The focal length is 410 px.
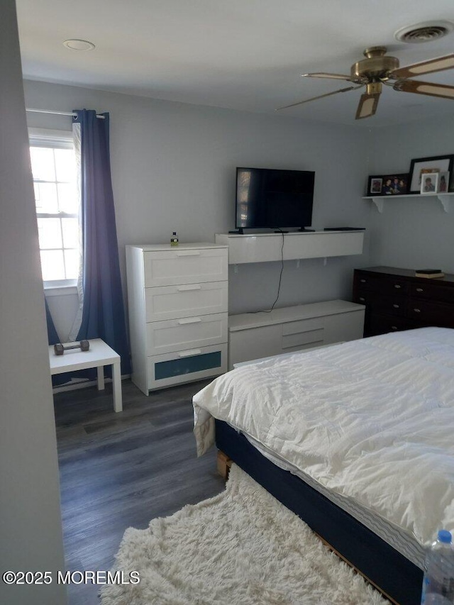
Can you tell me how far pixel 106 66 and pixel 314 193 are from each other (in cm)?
256

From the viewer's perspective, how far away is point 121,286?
136 inches

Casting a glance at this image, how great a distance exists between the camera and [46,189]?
10.6ft

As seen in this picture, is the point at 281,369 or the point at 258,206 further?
the point at 258,206

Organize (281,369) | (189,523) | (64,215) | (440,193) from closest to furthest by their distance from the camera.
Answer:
(189,523), (281,369), (64,215), (440,193)

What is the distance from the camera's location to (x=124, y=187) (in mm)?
3406

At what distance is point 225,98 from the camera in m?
3.42

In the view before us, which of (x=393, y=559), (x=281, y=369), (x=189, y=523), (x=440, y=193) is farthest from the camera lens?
(x=440, y=193)

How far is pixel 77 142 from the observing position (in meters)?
3.12

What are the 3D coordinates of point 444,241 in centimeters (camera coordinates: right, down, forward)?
(227, -64, 423)

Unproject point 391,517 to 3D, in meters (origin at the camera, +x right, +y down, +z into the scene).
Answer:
(0.53, 0.69, 1.31)

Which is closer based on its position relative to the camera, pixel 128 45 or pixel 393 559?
pixel 393 559

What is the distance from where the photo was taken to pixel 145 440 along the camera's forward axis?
2668 millimetres

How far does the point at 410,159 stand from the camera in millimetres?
4410

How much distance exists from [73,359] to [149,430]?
752 mm

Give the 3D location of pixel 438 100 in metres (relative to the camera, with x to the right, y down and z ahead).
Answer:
(1.82, -1.74, 3.49)

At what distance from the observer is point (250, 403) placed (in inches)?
78.4

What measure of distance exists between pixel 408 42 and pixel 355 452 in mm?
2245

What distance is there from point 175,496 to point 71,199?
2436 mm

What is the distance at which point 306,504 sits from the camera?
1730mm

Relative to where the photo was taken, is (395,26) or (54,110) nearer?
(395,26)

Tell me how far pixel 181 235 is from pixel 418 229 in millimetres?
2629

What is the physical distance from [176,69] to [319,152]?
217 centimetres
